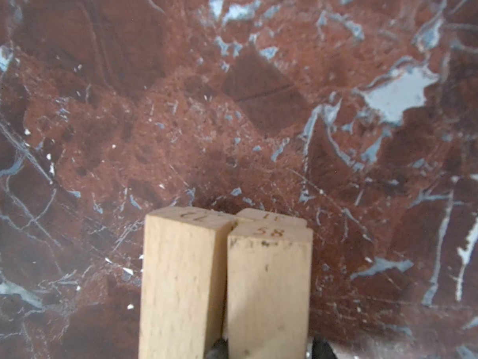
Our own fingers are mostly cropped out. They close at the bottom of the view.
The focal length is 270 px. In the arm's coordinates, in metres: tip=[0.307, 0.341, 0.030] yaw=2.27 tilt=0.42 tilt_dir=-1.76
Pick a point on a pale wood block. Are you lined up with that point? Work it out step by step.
Pale wood block: pixel (267, 252)
Where the gripper would land: (263, 352)
Error right in the picture ≈ 0.004 m
Error up in the picture ≈ 0.039 m
Picture right, in the arm's axes = (cos(yaw), sin(yaw)) = (cos(2.27), sin(2.27)) = (-0.644, 0.765)
Picture up, in the arm's axes = (-sin(yaw), cos(yaw)) = (-0.765, -0.644)
Move = error right · picture right + error up · picture up = 0.004 · (-0.644, 0.765) + 0.039 · (-0.765, -0.644) = (-0.032, -0.022) m
Target = tip + move = (0.307, 0.341) + (-0.032, -0.022) = (0.275, 0.319) m
Distance to move = √((-0.032)² + (-0.022)²) = 0.039 m
Lined up (within 0.02 m)? 0.039 ≥ 0.02, so no
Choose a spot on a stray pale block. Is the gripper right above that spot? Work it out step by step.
Stray pale block: pixel (267, 217)
Where the gripper would land: (263, 352)
Error right in the picture ≈ -0.002 m
Error up in the picture ≈ 0.043 m
Picture right, in the arm's axes = (cos(yaw), sin(yaw)) = (cos(2.27), sin(2.27)) = (-0.644, 0.765)
Picture up, in the arm's axes = (-sin(yaw), cos(yaw)) = (-0.765, -0.644)
Move = error right · picture right + error up · picture up = -0.002 · (-0.644, 0.765) + 0.043 · (-0.765, -0.644) = (-0.032, -0.029) m
Target = tip + move = (0.307, 0.341) + (-0.032, -0.029) = (0.275, 0.312) m
Distance to move = √((-0.032)² + (-0.029)²) = 0.043 m
Lined up (within 0.02 m)? 0.043 ≥ 0.02, so no
